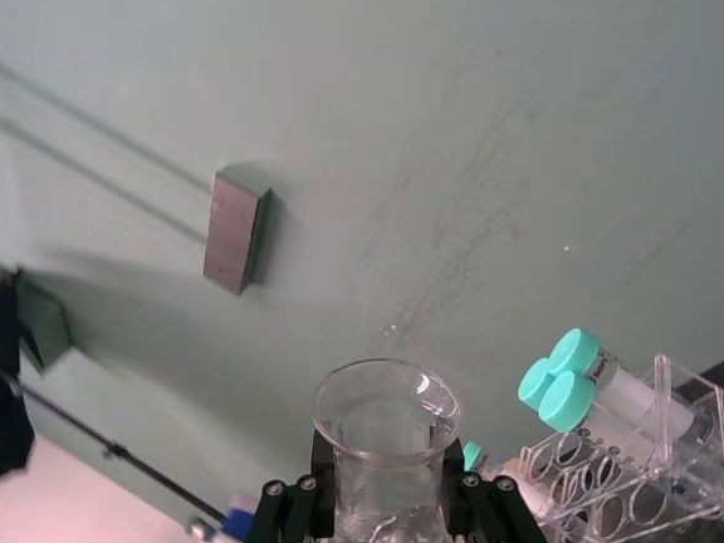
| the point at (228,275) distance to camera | 98.2 centimeters |
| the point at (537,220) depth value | 67.4 centimeters |
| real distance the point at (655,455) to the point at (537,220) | 44.4 centimeters |
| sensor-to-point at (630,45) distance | 51.2 centimeters |
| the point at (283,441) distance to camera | 140.5 centimeters |
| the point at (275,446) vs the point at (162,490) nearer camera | The point at (275,446) |
